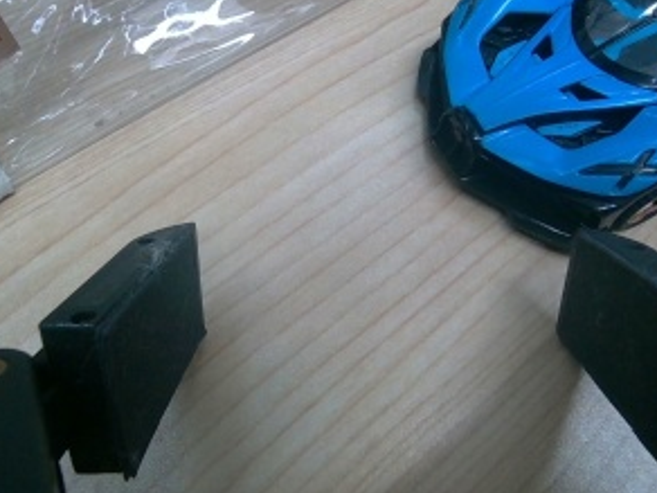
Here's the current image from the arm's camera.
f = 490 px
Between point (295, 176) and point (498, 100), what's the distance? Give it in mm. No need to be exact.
51

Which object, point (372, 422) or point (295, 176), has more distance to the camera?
point (295, 176)

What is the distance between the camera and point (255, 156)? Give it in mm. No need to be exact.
124

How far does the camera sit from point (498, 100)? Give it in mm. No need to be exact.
112

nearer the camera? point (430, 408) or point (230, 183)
point (430, 408)

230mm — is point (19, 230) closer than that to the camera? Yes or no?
Yes.

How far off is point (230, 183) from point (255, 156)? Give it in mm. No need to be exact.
10

